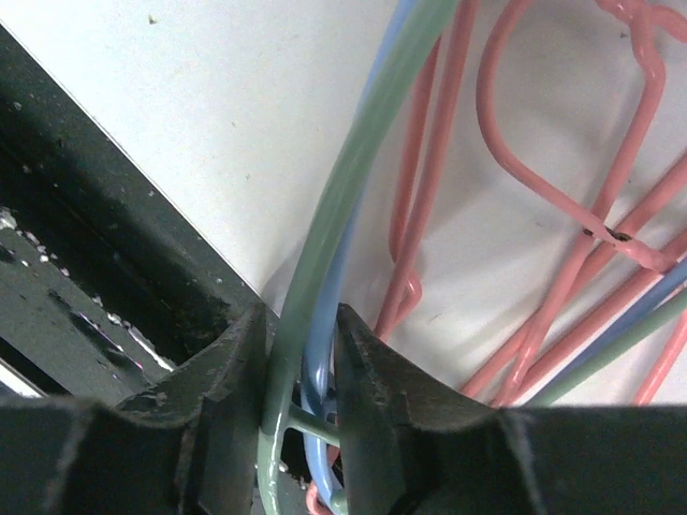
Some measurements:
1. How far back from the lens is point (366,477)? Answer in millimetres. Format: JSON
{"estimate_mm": 76}
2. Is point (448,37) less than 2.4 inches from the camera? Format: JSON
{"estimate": false}
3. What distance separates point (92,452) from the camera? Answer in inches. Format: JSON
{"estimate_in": 1.2}
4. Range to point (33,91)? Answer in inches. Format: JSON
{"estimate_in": 5.1}
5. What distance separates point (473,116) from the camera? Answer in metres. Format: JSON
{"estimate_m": 0.128}
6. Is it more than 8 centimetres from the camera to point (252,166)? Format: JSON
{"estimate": true}
